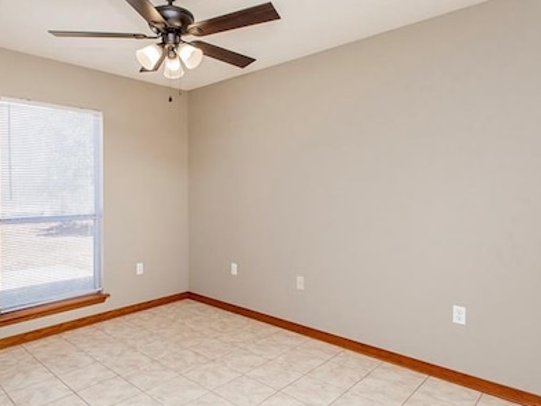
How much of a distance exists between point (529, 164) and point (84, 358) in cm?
337

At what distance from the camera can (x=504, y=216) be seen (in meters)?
2.77

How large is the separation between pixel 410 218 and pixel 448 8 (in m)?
1.45

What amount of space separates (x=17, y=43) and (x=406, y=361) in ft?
12.9

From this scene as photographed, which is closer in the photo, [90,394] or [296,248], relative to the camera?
[90,394]

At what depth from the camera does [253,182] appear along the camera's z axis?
4139 millimetres

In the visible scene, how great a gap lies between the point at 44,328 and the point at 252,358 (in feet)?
6.21

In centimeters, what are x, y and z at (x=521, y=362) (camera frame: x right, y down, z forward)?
(152, 98, 273)

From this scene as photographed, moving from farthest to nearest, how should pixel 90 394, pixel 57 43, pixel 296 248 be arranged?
pixel 296 248 → pixel 57 43 → pixel 90 394

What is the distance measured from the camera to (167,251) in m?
4.58

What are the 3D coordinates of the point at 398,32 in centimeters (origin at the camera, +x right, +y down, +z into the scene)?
(93, -127, 314)

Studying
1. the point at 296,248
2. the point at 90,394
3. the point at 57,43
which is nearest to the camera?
the point at 90,394

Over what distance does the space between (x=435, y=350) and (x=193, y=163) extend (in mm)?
3058

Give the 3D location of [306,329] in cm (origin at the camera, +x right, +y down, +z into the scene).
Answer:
(30, 114, 375)

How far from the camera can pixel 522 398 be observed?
107 inches

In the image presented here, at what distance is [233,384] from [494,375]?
5.53ft

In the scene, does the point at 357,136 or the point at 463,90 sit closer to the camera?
the point at 463,90

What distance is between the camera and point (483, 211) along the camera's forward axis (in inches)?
112

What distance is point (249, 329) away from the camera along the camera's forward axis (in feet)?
12.6

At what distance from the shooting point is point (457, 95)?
2.91 metres

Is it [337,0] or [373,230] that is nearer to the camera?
[337,0]

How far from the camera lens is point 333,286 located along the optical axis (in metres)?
3.57

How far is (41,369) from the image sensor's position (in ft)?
9.30
